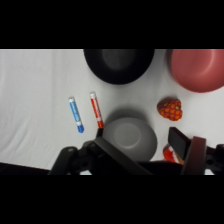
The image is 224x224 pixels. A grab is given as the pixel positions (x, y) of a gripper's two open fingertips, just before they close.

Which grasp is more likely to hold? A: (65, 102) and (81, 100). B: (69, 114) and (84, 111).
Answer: B

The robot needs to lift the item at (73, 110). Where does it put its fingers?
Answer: [[72, 116], [82, 114]]

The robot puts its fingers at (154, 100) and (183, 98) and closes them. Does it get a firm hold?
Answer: No

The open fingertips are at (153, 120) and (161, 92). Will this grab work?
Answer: No

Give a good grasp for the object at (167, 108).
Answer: [[160, 119], [179, 95]]

